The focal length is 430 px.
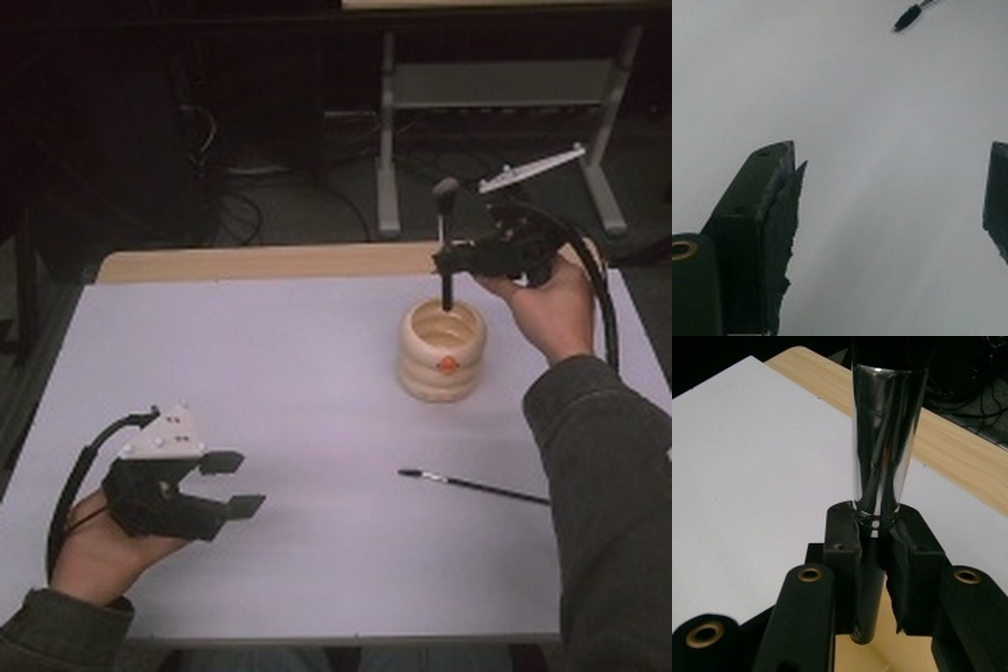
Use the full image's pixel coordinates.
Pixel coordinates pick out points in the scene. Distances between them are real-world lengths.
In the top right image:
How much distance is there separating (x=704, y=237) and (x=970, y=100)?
0.676ft

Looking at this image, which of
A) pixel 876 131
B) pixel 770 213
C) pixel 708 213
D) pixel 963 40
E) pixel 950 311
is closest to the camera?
pixel 770 213

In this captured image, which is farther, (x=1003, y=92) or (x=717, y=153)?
(x=1003, y=92)

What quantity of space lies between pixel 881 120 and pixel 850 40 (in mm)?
64

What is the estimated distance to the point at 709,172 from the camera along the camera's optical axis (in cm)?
22.3

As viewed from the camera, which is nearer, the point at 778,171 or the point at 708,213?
the point at 778,171

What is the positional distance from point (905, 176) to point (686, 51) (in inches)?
6.09

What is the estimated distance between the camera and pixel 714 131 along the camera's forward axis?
9.24 inches

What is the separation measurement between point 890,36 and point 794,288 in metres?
0.17

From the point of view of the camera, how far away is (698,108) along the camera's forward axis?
0.24 meters

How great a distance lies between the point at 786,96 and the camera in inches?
9.72

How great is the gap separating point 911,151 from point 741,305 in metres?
0.17

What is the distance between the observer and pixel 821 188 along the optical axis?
8.64 inches

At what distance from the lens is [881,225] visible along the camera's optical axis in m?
0.21

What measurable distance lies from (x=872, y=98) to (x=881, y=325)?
124 mm

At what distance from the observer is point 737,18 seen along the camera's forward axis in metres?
0.28

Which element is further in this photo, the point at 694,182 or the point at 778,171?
the point at 694,182

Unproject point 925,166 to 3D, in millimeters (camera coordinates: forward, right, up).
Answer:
(226, 46, 1)

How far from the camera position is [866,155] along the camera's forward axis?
229 mm

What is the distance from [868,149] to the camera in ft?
0.76

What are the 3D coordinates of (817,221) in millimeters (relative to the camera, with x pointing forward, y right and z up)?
(211, -11, -26)

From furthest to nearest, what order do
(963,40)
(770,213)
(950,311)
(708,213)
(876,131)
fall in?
1. (963,40)
2. (876,131)
3. (708,213)
4. (950,311)
5. (770,213)

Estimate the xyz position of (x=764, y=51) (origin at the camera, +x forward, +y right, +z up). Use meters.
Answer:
(0.263, -0.046, 0.073)
